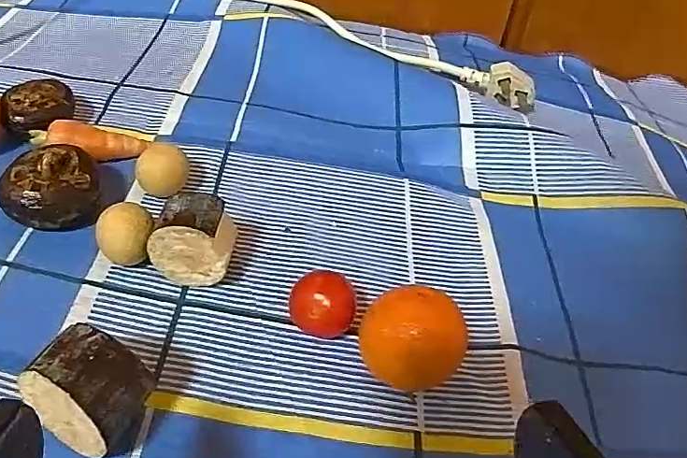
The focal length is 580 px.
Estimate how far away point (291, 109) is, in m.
0.342
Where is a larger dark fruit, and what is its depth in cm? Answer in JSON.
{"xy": [50, 189], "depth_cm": 23.5}
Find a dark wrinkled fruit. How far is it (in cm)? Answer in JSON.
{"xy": [38, 109], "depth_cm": 28.2}
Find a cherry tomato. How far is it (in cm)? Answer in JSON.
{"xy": [321, 303], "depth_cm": 20.9}
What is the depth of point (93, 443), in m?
0.158
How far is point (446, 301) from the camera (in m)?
0.195
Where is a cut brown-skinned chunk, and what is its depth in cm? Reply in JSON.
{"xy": [190, 237], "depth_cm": 21.6}
